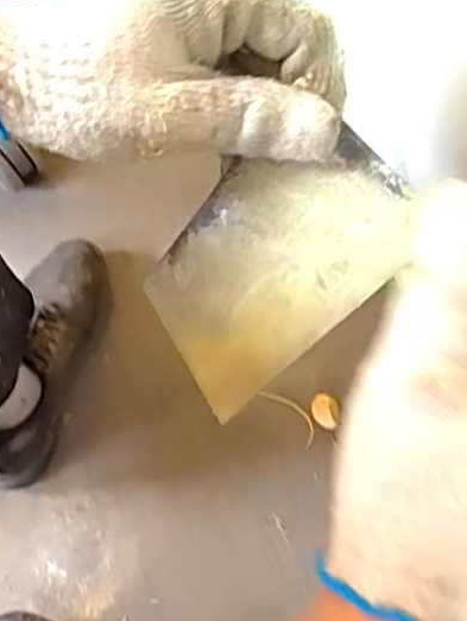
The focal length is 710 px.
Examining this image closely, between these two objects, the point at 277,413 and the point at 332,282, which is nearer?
the point at 332,282

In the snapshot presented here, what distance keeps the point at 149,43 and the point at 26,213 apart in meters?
0.66

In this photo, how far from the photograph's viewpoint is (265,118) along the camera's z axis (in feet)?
0.81

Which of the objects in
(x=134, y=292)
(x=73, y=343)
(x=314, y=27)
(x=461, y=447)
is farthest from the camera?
(x=134, y=292)

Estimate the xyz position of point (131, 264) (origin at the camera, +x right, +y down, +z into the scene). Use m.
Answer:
(-0.118, -0.053, 0.819)

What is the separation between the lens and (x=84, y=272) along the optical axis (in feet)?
2.55

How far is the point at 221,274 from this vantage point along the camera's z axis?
305 millimetres

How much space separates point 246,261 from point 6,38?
4.80 inches

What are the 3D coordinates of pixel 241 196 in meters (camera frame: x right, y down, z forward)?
(0.003, -0.045, 0.286)

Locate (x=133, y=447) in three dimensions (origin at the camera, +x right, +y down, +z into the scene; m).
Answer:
(-0.109, 0.149, 0.768)

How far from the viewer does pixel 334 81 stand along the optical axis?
25.4 cm

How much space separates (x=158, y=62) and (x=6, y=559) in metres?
0.63

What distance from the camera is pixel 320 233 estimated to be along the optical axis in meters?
0.28

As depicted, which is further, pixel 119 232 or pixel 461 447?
pixel 119 232

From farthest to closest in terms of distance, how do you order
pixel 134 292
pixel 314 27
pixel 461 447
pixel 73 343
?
pixel 134 292 → pixel 73 343 → pixel 314 27 → pixel 461 447

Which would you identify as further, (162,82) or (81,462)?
(81,462)

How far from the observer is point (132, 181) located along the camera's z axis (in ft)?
2.71

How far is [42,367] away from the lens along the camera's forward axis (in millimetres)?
701

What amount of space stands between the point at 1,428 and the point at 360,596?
530mm

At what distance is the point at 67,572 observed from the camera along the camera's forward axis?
72.3 cm

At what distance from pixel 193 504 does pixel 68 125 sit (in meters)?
0.56

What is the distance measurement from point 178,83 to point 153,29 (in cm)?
1.9

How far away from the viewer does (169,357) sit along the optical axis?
2.570 feet
